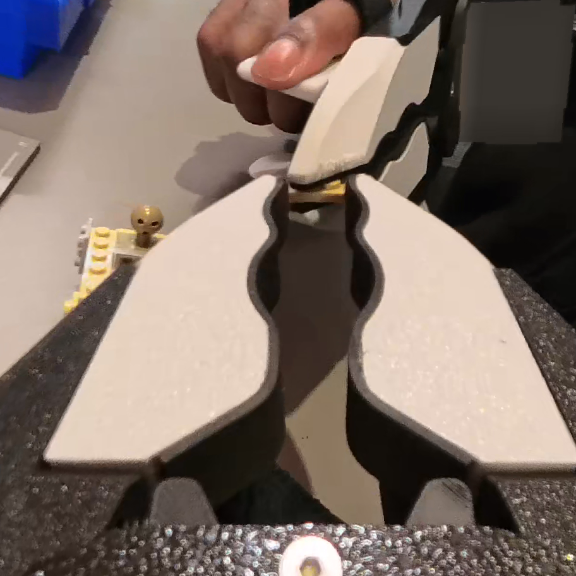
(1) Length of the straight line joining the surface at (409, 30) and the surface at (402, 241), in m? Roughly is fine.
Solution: ~0.08 m
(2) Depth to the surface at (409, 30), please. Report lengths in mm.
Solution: ~144 mm
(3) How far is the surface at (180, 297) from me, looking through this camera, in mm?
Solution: ~89 mm
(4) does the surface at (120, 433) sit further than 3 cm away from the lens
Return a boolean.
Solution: true
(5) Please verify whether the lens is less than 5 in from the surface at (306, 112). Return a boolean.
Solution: false
